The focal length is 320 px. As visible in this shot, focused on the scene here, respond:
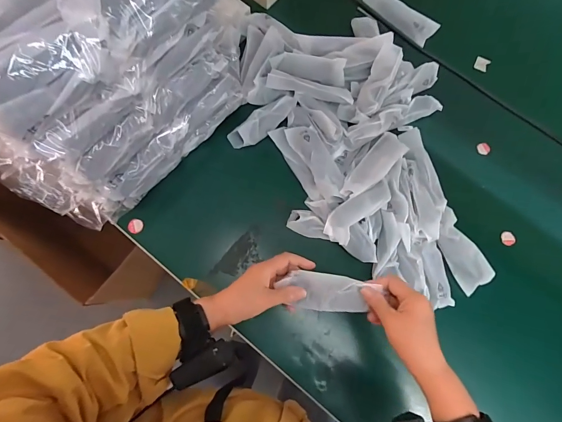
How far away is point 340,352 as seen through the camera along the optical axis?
0.541 m

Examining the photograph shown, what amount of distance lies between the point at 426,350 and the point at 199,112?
44.7cm

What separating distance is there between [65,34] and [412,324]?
0.465m

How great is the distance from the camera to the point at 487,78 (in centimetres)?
64.1

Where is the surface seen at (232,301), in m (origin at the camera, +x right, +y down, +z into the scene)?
(-0.060, 0.114, 0.410)

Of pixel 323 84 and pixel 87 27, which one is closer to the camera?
pixel 87 27

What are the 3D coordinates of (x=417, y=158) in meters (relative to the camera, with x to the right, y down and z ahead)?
(0.242, -0.093, 0.563)

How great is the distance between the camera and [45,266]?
1184 millimetres

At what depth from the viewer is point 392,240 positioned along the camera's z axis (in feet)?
1.712

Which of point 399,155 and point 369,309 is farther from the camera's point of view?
point 399,155

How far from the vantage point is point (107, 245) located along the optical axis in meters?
1.267

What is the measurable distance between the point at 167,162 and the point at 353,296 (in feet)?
1.154

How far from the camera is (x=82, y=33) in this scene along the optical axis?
294mm

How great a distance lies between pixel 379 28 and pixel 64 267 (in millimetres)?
1298

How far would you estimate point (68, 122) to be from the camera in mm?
349

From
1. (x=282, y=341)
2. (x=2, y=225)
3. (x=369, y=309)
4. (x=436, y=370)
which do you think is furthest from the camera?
(x=2, y=225)

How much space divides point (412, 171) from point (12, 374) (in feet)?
1.848

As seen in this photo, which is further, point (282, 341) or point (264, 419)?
point (282, 341)

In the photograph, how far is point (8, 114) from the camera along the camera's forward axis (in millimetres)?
286

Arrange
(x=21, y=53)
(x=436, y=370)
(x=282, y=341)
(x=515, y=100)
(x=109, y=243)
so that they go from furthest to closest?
1. (x=109, y=243)
2. (x=515, y=100)
3. (x=282, y=341)
4. (x=436, y=370)
5. (x=21, y=53)

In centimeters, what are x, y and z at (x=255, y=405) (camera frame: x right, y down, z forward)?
(-3.1, 23.7, 40.4)

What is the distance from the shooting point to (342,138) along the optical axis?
559mm

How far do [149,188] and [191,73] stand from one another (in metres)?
0.208
